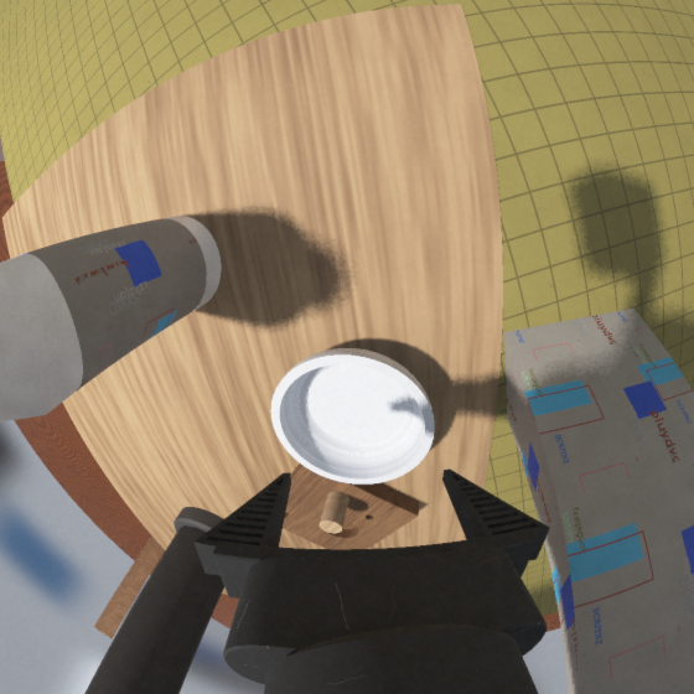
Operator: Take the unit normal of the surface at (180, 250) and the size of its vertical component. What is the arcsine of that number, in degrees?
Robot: Roughly 0°.
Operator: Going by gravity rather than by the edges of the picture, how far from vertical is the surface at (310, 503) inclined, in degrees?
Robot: Roughly 90°.
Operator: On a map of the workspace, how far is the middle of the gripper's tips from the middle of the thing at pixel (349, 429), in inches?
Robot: Roughly 0.7 in.
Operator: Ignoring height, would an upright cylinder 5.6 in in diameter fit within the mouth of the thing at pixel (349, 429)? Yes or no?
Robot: No.
